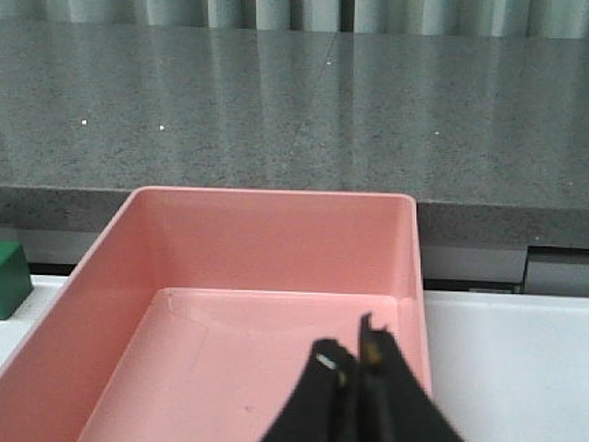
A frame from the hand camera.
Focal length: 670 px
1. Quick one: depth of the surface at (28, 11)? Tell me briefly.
Somewhere near 1.239 metres.
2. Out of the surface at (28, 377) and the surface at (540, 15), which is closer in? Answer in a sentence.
It looks like the surface at (28, 377) is nearer.
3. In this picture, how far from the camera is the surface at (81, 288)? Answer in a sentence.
It's 0.477 metres away.
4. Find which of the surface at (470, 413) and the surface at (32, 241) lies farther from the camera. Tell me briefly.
the surface at (32, 241)
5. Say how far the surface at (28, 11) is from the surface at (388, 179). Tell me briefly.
roughly 0.900 metres
